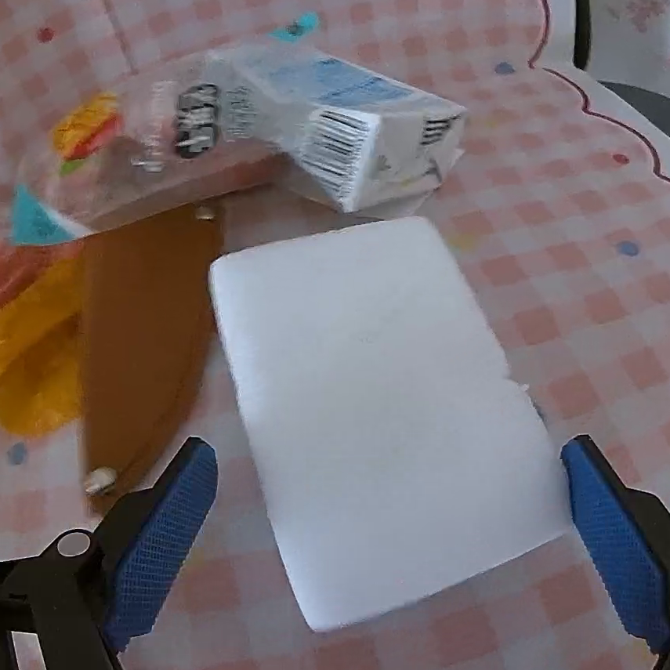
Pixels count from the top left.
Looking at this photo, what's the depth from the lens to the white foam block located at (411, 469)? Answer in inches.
4

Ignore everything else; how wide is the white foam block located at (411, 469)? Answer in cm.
7

